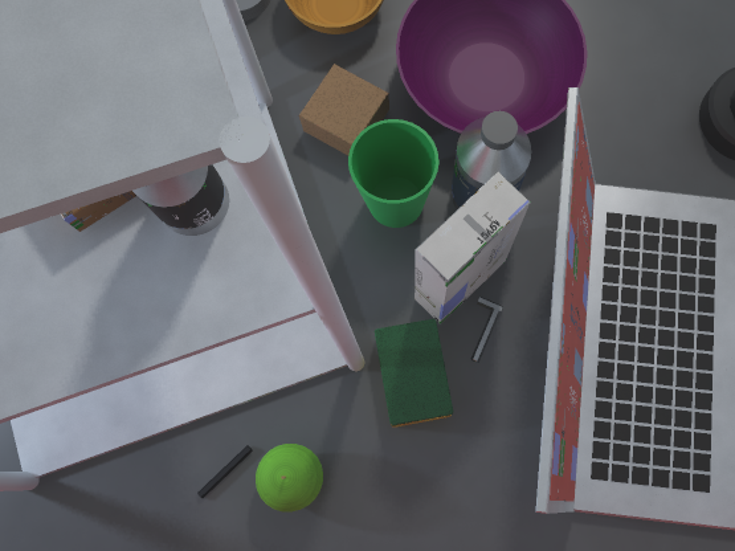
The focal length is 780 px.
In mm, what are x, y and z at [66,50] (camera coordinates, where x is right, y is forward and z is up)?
(-101, 274, 76)

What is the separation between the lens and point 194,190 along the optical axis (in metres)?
0.47

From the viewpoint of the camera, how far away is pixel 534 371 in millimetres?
752

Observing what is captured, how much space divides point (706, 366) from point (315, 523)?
39.9 cm

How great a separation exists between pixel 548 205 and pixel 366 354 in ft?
0.79

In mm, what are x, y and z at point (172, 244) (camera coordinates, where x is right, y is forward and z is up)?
(-126, 525, 20)

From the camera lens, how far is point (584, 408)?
2.391 ft

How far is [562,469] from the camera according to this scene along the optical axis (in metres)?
0.60

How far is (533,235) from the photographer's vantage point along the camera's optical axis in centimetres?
78.7

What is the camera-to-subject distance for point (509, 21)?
2.729 feet

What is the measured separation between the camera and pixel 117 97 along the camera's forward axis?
10.58 inches

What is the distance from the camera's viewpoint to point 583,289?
70.4 centimetres

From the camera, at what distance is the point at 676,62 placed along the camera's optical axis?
2.709ft

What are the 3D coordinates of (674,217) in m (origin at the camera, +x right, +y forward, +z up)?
(0.311, 0.770, 0.058)
